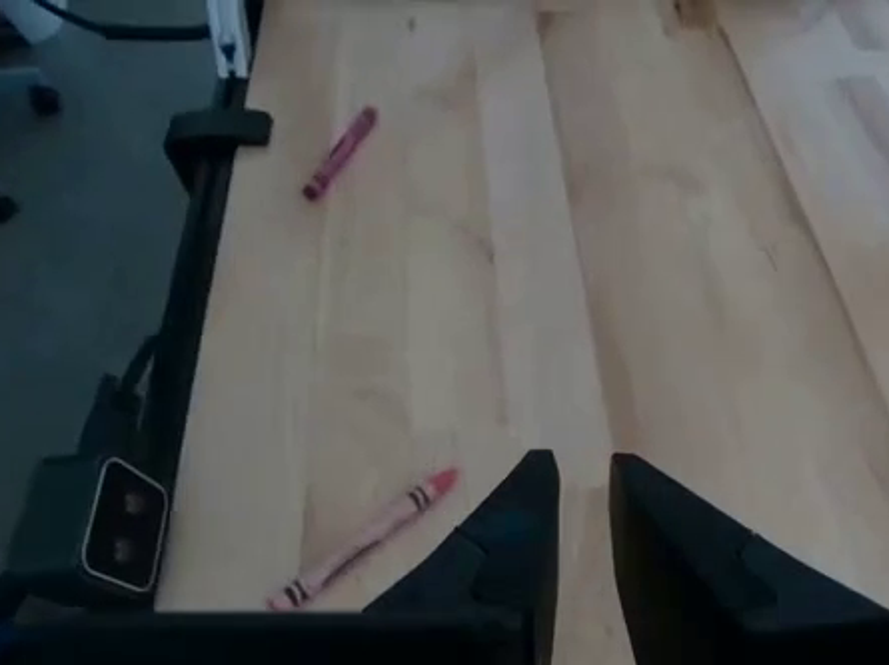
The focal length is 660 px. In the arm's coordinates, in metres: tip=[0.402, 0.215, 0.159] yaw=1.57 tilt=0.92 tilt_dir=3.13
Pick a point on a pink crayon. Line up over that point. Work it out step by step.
Pink crayon: at (426, 492)
Spot straight below the gripper: (547, 646)
Gap right in the image ≈ -0.052 m
Gap up in the image ≈ 0.062 m
Image right, in the arm's axes = (cos(yaw), sin(yaw)) = (cos(1.57), sin(1.57)) = (0.001, 1.000)
Image up, in the arm's axes = (-sin(yaw), cos(yaw)) = (-1.000, 0.001)
Move = gap right · image right + gap up · image up = -0.052 · (0.001, 1.000) + 0.062 · (-1.000, 0.001) = (-0.062, -0.052) m
Target = tip + move = (0.402, 0.215) + (-0.062, -0.052) = (0.340, 0.163) m
Distance to move = √((-0.062)² + (-0.052)²) = 0.081 m
Lined up before the move (within 0.02 m)? 0.081 ≥ 0.02, so no
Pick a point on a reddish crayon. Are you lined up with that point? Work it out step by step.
Reddish crayon: at (364, 122)
Spot straight below the gripper: (547, 646)
Gap right in the image ≈ -0.110 m
Gap up in the image ≈ 0.300 m
Image right, in the arm's axes = (cos(yaw), sin(yaw)) = (cos(1.57), sin(1.57)) = (0.001, 1.000)
Image up, in the arm's axes = (-sin(yaw), cos(yaw)) = (-1.000, 0.001)
Move = gap right · image right + gap up · image up = -0.110 · (0.001, 1.000) + 0.300 · (-1.000, 0.001) = (-0.300, -0.110) m
Target = tip + move = (0.402, 0.215) + (-0.300, -0.110) = (0.102, 0.105) m
Distance to move = √((-0.300)² + (-0.110)²) = 0.320 m
Lined up (within 0.02 m)? 0.320 ≥ 0.02, so no
